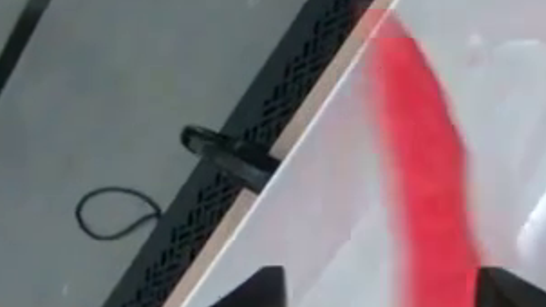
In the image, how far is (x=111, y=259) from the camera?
1.390 m

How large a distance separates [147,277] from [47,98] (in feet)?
3.488

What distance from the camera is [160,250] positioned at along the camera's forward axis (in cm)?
62.6

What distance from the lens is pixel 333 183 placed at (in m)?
0.202

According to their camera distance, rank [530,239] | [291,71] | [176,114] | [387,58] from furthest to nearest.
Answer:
[176,114]
[291,71]
[530,239]
[387,58]

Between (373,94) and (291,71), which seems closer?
(373,94)

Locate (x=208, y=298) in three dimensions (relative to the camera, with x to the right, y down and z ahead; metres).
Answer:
(-0.021, 0.048, 0.194)

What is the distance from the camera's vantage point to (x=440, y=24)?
19.0cm

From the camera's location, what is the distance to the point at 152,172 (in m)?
1.366

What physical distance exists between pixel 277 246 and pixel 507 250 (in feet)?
0.297

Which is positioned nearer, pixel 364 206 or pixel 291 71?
pixel 364 206

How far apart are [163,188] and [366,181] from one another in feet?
3.806

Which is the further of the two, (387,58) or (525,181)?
(525,181)

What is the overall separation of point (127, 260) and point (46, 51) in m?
0.608

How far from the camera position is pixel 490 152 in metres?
0.224

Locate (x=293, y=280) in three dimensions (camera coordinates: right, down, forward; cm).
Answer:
(0.8, 4.9, 22.2)

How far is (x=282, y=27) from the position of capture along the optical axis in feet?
4.124

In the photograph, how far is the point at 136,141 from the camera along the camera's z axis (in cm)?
140.2

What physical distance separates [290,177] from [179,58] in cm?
122.9

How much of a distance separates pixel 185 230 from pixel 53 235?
997 mm

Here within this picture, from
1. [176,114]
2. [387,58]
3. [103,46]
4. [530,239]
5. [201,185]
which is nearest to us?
[387,58]

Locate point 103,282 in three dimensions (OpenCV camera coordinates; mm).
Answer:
(-392, 304, 1390)

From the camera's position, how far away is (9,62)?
65.00 inches
